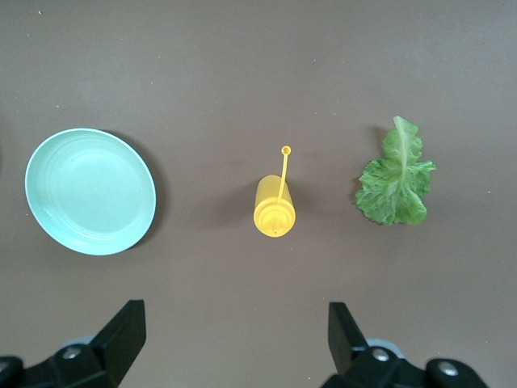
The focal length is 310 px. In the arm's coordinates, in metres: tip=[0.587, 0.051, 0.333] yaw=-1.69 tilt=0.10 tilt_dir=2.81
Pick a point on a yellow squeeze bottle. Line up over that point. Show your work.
Yellow squeeze bottle: at (273, 216)
Where the gripper would land: (253, 204)
Gap right in the picture ≈ 0.023 m
Gap up in the picture ≈ -0.003 m
Picture right, in the arm's axes = (cos(yaw), sin(yaw)) = (cos(-1.69), sin(-1.69)) = (-0.119, -0.993)
Picture up, in the arm's axes = (-sin(yaw), cos(yaw)) = (0.993, -0.119)
Move = gap right · picture right + gap up · picture up = 0.023 · (-0.119, -0.993) + (-0.003) · (0.993, -0.119) = (-0.006, -0.022) m
Target = tip + move = (0.587, 0.051) + (-0.006, -0.022) = (0.581, 0.029) m
Distance to move = √((-0.006)² + (-0.022)²) = 0.023 m
Lined up before moving (within 0.02 m)? 0.023 ≥ 0.02, so no
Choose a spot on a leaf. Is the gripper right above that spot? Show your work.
Leaf: at (396, 181)
Where the gripper would land: (253, 204)
Gap right in the picture ≈ 0.209 m
Gap up in the picture ≈ 0.012 m
Picture right, in the arm's axes = (cos(yaw), sin(yaw)) = (cos(-1.69), sin(-1.69)) = (-0.119, -0.993)
Picture up, in the arm's axes = (-sin(yaw), cos(yaw)) = (0.993, -0.119)
Move = gap right · picture right + gap up · picture up = 0.209 · (-0.119, -0.993) + 0.012 · (0.993, -0.119) = (-0.013, -0.209) m
Target = tip + move = (0.587, 0.051) + (-0.013, -0.209) = (0.574, -0.158) m
Distance to move = √((-0.013)² + (-0.209)²) = 0.209 m
Lined up (within 0.02 m)? 0.209 ≥ 0.02, so no
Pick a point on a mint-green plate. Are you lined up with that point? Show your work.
Mint-green plate: at (90, 191)
Where the gripper would land: (253, 204)
Gap right in the picture ≈ -0.261 m
Gap up in the picture ≈ -0.005 m (measured parallel to the ground, though from here the point appears above the landing spot)
Picture right, in the arm's axes = (cos(yaw), sin(yaw)) = (cos(-1.69), sin(-1.69)) = (-0.119, -0.993)
Picture up, in the arm's axes = (-sin(yaw), cos(yaw)) = (0.993, -0.119)
Move = gap right · picture right + gap up · picture up = -0.261 · (-0.119, -0.993) + (-0.005) · (0.993, -0.119) = (0.026, 0.260) m
Target = tip + move = (0.587, 0.051) + (0.026, 0.260) = (0.613, 0.311) m
Distance to move = √(0.026² + 0.260²) = 0.261 m
Lined up (within 0.02 m)? 0.261 ≥ 0.02, so no
